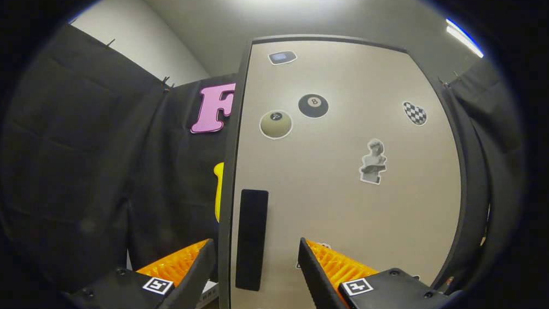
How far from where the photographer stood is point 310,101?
22.2 centimetres

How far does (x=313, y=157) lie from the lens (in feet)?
0.650

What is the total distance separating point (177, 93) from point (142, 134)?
0.342 meters

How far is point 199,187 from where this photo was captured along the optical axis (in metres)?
0.677

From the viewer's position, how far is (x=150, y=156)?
75.1cm

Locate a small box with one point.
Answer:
(206, 308)

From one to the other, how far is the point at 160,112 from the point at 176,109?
0.119 meters

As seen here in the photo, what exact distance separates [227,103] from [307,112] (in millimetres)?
647

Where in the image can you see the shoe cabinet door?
(345, 196)

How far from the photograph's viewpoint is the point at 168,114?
0.849m

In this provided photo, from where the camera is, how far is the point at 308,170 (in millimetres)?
194

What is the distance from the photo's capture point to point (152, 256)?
563 mm

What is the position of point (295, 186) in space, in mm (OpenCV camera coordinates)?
(23, 38, 189)

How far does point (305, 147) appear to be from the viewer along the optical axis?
0.203 meters

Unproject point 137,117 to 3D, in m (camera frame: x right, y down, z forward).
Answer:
(-0.736, -0.256, 0.753)

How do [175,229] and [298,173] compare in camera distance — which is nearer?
[298,173]

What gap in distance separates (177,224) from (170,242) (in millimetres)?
108

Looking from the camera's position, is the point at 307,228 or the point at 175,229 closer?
the point at 307,228

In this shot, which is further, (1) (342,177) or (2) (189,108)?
(2) (189,108)
